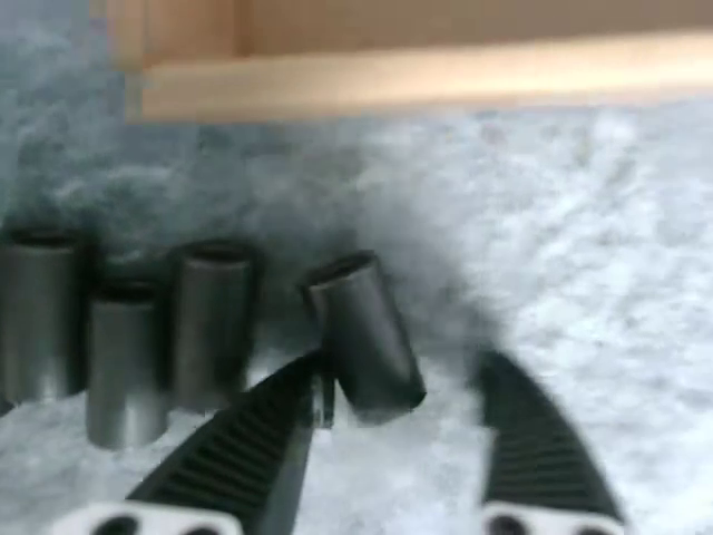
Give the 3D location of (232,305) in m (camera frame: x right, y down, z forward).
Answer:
(-0.024, 0.007, 0.087)

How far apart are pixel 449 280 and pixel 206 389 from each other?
4.9 centimetres

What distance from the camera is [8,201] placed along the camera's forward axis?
9.2 centimetres

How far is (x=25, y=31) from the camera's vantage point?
8.3 centimetres

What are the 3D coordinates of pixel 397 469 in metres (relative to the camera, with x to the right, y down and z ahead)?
(0.006, 0.043, 0.107)

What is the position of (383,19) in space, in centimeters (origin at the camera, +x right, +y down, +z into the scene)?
(0.2, -3.9, 7.9)

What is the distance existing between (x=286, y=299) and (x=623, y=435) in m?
0.074

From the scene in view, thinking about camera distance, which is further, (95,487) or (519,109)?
(95,487)

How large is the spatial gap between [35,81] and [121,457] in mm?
77

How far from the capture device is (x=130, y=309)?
0.085m

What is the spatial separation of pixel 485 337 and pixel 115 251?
0.072m

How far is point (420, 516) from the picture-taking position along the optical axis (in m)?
0.111

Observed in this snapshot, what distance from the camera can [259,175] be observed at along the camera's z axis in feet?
0.293

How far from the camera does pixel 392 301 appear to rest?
3.60 inches

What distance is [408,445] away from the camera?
0.105 meters

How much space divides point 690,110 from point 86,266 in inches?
4.19

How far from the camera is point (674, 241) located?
0.297 ft

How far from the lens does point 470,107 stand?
85 mm

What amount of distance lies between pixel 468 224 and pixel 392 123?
0.074ft
